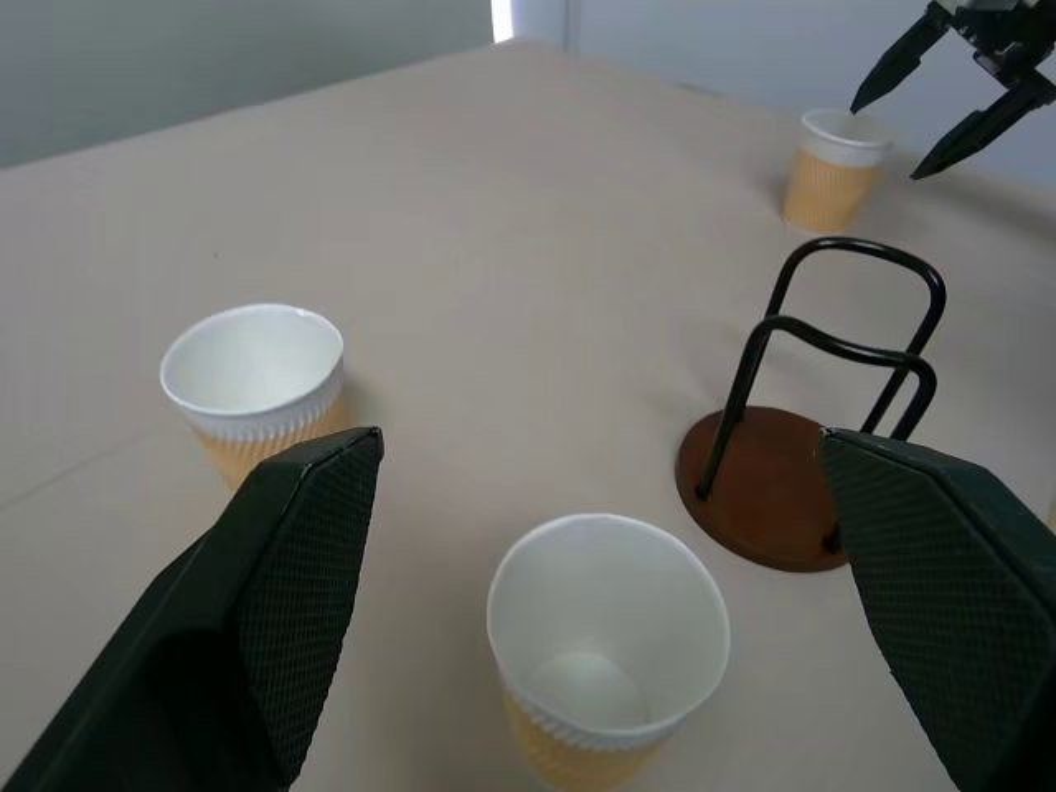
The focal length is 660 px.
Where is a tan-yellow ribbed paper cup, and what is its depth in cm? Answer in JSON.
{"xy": [606, 614], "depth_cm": 23.0}
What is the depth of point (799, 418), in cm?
35.0
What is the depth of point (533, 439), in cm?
34.8
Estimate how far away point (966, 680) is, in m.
0.068
